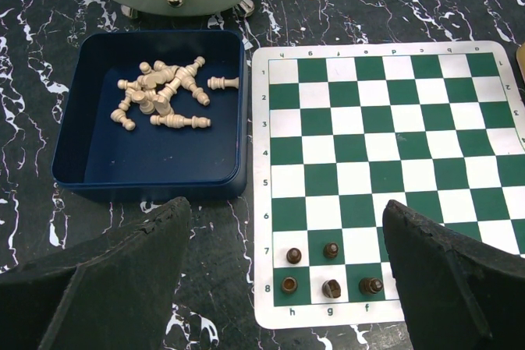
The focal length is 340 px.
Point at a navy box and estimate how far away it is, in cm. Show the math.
Pixel: (157, 162)
Opposite edges: (63, 116), (246, 116)
Apparent size = 246 - 63 = 183 px
Physical size ≈ 19.0 cm
Depth = focal length * physical size / apparent size = 340 * 19.0 / 183 = 35.3 cm
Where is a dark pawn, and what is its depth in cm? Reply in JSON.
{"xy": [330, 250], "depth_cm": 33.9}
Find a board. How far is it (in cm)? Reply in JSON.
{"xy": [392, 121], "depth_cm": 40.3}
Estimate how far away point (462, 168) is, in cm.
38.2
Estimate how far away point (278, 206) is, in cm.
36.6
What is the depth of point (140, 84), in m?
0.398
